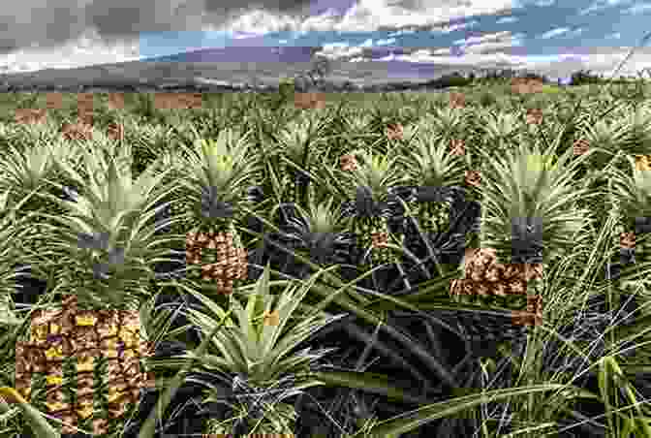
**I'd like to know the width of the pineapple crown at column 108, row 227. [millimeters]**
168 mm

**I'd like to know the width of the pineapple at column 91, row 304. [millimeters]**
121 mm

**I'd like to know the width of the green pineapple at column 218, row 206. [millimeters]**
99 mm

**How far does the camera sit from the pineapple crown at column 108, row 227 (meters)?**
0.626 m

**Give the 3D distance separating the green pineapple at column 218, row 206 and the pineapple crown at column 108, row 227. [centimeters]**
27.3 cm

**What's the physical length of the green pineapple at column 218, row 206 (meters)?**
0.258 m

